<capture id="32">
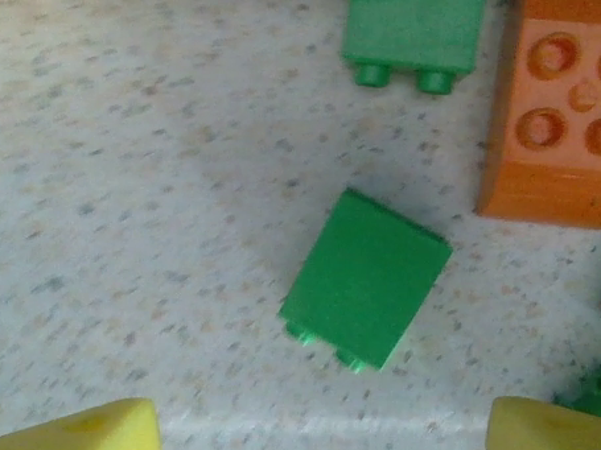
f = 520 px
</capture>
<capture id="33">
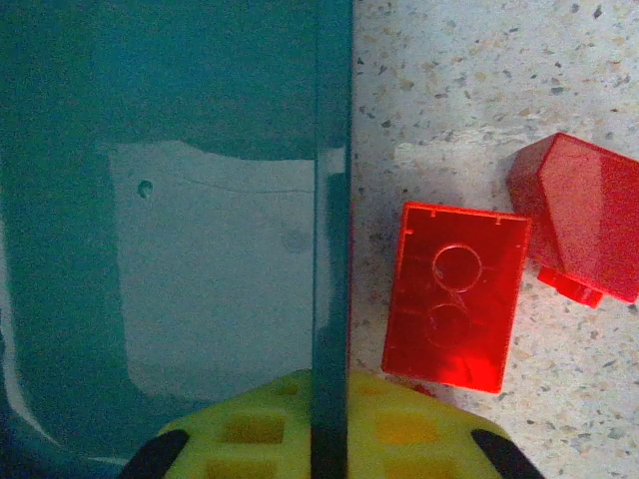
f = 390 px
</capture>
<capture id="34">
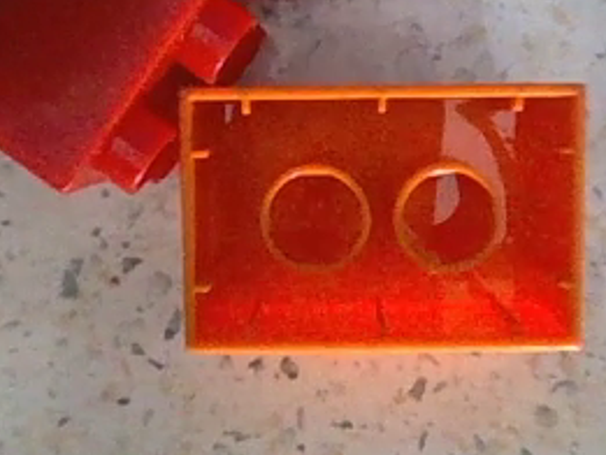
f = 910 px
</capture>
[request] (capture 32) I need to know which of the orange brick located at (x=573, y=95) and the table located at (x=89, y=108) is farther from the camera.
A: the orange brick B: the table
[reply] B
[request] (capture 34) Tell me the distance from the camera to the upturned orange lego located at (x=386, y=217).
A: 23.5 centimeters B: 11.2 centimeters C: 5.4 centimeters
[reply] B
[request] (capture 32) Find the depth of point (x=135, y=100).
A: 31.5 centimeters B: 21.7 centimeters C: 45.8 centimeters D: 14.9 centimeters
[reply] D
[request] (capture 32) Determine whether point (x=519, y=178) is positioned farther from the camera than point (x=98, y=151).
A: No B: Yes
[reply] A
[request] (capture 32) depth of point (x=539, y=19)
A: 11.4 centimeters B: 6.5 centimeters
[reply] A
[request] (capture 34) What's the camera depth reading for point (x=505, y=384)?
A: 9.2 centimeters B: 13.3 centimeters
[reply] B
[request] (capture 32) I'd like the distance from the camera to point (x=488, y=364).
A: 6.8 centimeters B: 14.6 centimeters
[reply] B
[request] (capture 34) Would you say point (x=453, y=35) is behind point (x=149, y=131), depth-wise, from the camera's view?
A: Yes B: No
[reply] A
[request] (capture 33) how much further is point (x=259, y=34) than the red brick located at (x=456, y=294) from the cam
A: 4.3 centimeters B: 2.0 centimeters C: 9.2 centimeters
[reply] B
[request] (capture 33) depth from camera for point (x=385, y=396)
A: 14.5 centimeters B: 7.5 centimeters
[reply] B
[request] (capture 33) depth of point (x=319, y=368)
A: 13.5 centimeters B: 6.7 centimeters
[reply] B
